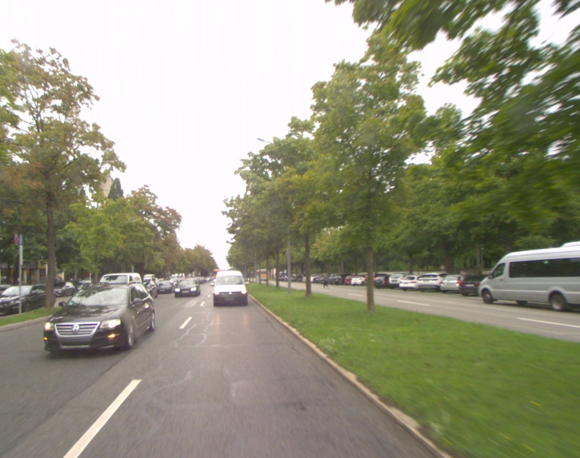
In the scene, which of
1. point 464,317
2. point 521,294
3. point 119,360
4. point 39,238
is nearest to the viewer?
point 119,360

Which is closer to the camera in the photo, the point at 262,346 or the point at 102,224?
the point at 262,346

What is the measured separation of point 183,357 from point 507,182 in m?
30.4

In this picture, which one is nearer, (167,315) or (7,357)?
(7,357)

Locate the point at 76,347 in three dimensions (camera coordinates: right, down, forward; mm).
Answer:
(-4139, 2251, 6669)

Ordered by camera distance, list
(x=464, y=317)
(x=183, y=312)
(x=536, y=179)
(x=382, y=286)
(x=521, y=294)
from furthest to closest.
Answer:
(x=382, y=286)
(x=521, y=294)
(x=183, y=312)
(x=464, y=317)
(x=536, y=179)

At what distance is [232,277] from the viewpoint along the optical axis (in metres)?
21.5

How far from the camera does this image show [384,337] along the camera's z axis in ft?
29.8

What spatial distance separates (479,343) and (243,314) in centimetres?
966

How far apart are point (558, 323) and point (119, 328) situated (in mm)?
13941

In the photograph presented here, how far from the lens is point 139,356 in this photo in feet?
24.8

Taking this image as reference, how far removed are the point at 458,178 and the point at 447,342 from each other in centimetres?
333

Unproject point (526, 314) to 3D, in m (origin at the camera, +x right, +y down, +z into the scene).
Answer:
(9.31, 3.57, 17.43)

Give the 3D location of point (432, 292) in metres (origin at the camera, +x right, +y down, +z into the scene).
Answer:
(11.48, 5.53, 34.89)

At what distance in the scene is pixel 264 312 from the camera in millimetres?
16736

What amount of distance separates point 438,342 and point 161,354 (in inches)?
231

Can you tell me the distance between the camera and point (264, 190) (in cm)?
1877

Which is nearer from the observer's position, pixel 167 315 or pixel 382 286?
pixel 167 315

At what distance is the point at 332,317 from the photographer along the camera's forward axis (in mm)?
12932

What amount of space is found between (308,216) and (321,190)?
100cm

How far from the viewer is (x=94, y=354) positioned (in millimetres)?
6786

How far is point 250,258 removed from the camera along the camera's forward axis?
57779 millimetres

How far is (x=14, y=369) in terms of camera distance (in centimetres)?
645
